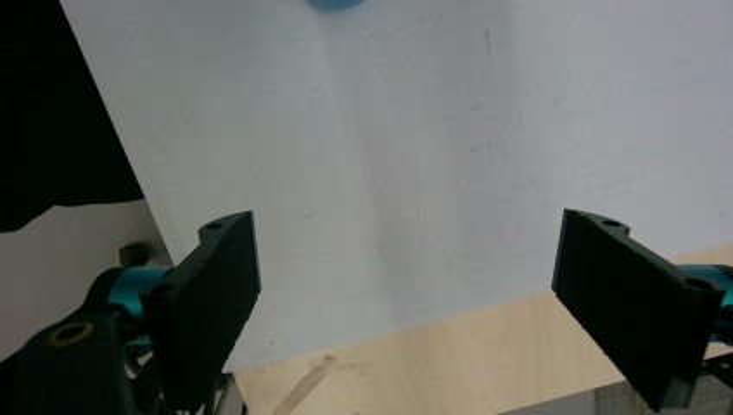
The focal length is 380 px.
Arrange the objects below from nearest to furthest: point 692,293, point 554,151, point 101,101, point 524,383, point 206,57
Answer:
point 692,293 < point 206,57 < point 554,151 < point 101,101 < point 524,383

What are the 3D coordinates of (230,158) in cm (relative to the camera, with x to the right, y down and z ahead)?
(-8.6, -3.1, 23.9)

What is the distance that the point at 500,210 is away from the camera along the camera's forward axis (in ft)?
0.842

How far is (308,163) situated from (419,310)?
131 mm

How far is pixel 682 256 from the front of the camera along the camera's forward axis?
0.273 metres

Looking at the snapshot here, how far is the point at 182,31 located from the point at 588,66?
251 millimetres

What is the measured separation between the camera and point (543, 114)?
243mm

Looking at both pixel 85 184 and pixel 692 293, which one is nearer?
pixel 692 293

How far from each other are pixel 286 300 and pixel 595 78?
0.252 meters

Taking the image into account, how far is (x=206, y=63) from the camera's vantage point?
22.4cm

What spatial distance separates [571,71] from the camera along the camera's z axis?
23.7cm

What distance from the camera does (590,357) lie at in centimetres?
32.0

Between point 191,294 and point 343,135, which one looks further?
point 343,135

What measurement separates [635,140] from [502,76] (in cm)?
10.3

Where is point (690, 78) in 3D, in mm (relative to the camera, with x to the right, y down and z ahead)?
(211, -83, 242)

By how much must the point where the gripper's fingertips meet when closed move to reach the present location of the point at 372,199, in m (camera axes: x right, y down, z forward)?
(-0.004, -0.011, 0.138)

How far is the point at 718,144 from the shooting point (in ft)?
0.833

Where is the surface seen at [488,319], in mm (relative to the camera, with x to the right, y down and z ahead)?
(99, 91, 303)

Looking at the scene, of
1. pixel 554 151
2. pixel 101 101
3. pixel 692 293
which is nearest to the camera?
pixel 692 293

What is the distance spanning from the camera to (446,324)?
302mm

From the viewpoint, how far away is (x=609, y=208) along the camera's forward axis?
0.261 meters

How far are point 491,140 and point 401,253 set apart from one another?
96 mm

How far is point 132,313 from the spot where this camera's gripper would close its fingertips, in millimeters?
69

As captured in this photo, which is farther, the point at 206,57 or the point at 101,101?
the point at 101,101

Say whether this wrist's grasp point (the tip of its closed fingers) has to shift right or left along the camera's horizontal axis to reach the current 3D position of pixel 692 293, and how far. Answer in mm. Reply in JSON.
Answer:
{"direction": "right", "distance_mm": 45}

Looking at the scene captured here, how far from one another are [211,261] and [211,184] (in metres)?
0.181

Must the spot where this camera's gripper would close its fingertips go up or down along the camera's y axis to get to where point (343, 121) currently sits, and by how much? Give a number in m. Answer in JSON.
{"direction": "up", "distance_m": 0.060}
